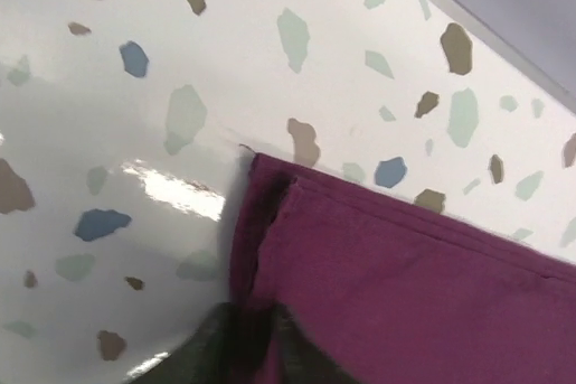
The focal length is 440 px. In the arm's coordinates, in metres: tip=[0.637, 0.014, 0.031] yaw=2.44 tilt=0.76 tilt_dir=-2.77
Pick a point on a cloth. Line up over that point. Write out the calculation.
Cloth: at (435, 310)
Going straight down, the gripper lands at: (250, 305)
Gap right in the picture ≈ 0.091 m
Gap up in the picture ≈ -0.016 m
Picture right, in the arm's axes = (cos(yaw), sin(yaw)) = (cos(2.44), sin(2.44)) = (-0.764, 0.645)
Picture up, in the arm's axes = (-sin(yaw), cos(yaw)) = (-0.645, -0.764)
Move = gap right · picture right + gap up · picture up = 0.091 · (-0.764, 0.645) + (-0.016) · (-0.645, -0.764) = (-0.059, 0.071) m
New position = tip + move = (0.637, 0.014) + (-0.059, 0.071) = (0.578, 0.085) m
Distance to move = √((-0.059)² + 0.071²) = 0.092 m
Already lined up (within 0.02 m)? 0.092 ≥ 0.02, so no
